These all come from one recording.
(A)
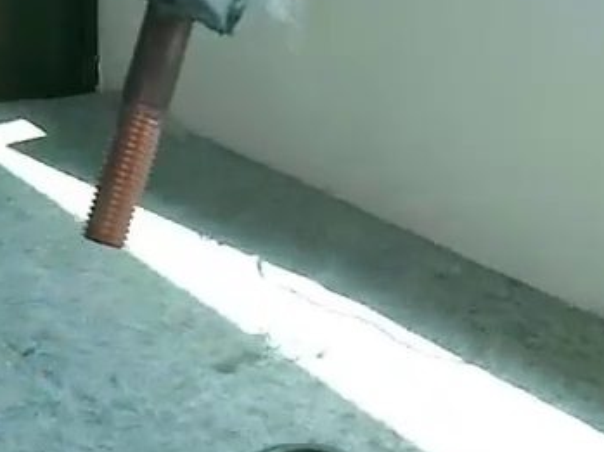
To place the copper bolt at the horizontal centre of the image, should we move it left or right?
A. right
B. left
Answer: A
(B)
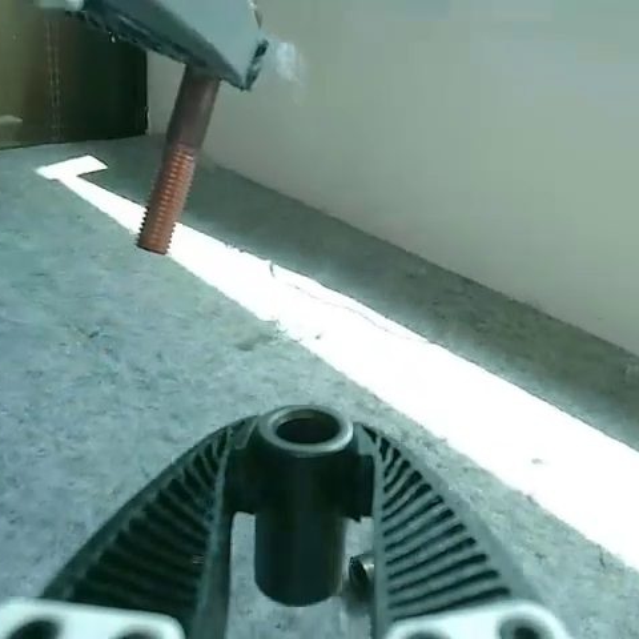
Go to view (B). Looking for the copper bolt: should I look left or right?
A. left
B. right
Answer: A
